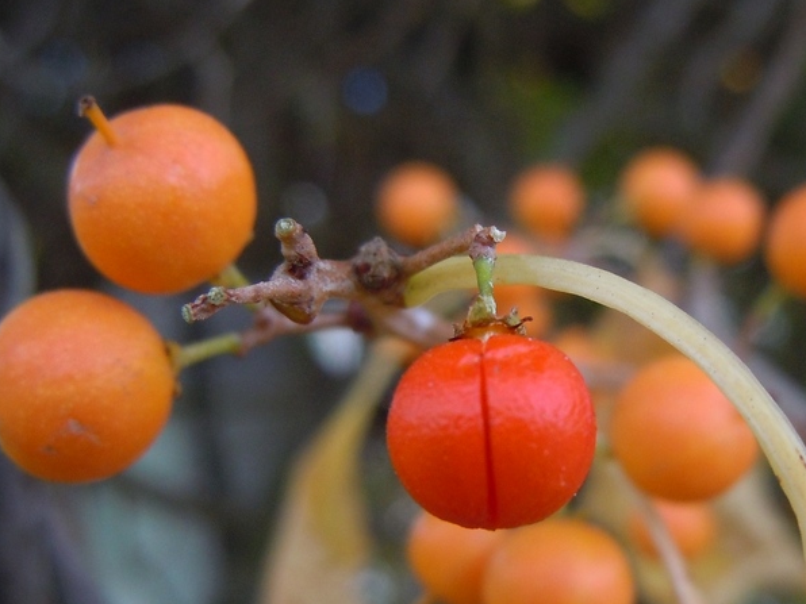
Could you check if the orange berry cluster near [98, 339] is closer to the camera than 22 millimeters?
nope

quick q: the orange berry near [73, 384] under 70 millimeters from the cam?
yep

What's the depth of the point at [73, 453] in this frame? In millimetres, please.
about 52 millimeters

